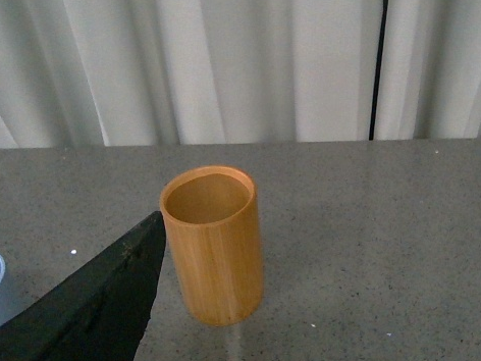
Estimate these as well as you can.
Prompt: Tell me the width of the holder in the real world.
Response: A gripper closing on the holder needs an opening of about 2.9 in.

Prompt: how long the holder in real life
Response: The longest measurement of the holder is around 5.8 in.

